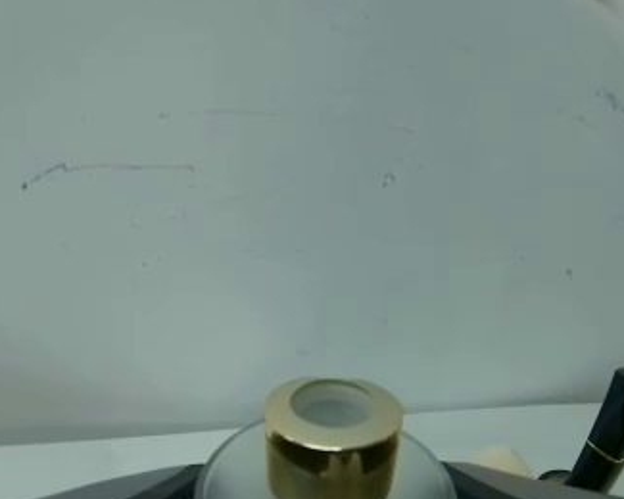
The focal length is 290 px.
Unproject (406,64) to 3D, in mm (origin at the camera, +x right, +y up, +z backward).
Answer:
(60, 128, -185)

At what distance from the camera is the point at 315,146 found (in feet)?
0.59

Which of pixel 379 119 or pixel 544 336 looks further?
pixel 544 336

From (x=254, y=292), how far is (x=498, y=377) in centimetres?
21.4

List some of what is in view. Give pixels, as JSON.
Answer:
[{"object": "black tube", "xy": [613, 428]}]

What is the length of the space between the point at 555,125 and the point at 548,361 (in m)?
0.21

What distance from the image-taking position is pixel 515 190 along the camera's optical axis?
198 millimetres

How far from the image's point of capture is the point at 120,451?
15.6 centimetres

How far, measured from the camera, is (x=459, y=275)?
19.5cm

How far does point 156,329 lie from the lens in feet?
0.56

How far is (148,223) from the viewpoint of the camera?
0.556 ft

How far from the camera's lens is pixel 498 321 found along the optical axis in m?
0.20

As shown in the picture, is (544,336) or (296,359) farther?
(544,336)

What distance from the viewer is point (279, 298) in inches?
7.13

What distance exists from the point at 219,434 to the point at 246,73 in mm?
241

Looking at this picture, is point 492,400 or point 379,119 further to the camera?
point 492,400

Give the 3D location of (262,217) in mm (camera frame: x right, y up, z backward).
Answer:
(-30, 20, -178)
